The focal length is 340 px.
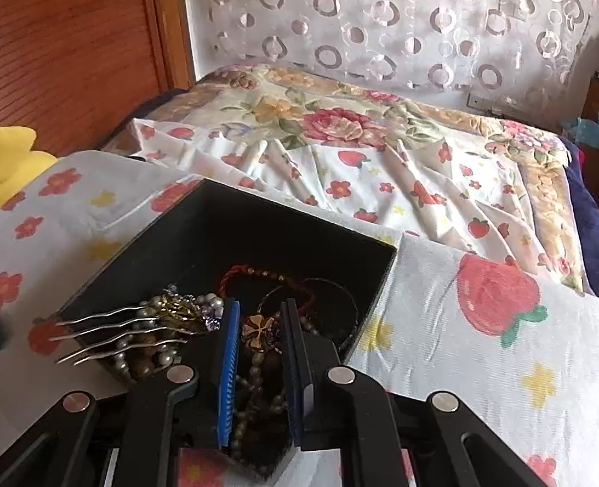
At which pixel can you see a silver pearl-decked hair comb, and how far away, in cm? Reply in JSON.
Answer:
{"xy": [130, 333], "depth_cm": 15.1}

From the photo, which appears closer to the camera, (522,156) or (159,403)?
(159,403)

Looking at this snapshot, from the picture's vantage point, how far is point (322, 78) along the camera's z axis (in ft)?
3.897

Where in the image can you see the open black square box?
(377,289)

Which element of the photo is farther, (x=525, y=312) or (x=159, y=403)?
(x=525, y=312)

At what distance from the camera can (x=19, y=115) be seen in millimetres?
581

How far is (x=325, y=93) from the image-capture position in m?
1.107

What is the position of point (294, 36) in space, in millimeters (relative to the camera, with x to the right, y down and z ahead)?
(-2, -1193, 1695)

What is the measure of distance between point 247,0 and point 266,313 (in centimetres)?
203.4

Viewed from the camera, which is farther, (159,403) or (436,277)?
(436,277)

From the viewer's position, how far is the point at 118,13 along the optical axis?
0.765 meters

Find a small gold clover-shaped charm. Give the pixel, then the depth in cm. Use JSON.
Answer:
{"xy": [259, 332], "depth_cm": 17.9}

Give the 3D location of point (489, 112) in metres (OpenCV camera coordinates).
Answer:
(1.109, -0.722, 1.608)

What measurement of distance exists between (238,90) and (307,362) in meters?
1.124

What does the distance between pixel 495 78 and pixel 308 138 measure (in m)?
1.370

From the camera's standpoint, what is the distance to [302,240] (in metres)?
0.194

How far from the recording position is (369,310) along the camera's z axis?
5.67 inches

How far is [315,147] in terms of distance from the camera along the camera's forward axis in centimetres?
84.3

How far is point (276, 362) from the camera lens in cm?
16.7

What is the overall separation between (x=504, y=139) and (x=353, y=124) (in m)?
0.523
